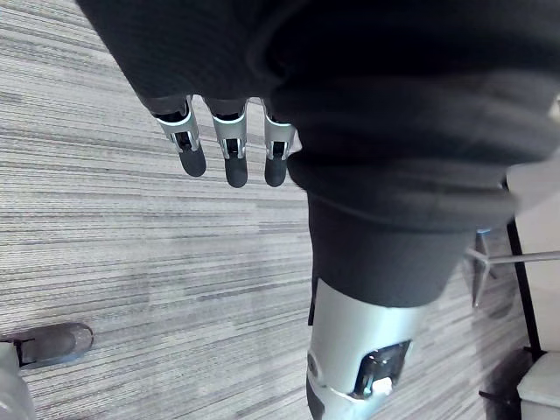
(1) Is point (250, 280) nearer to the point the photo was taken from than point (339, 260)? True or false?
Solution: False.
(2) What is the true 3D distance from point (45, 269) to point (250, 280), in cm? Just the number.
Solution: 37.1
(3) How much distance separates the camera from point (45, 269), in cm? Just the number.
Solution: 44.6
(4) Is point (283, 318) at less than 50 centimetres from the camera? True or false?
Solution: False.
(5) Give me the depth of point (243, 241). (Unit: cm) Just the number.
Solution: 62.6
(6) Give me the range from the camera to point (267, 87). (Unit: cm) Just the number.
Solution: 6.9
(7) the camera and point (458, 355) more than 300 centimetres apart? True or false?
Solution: False.
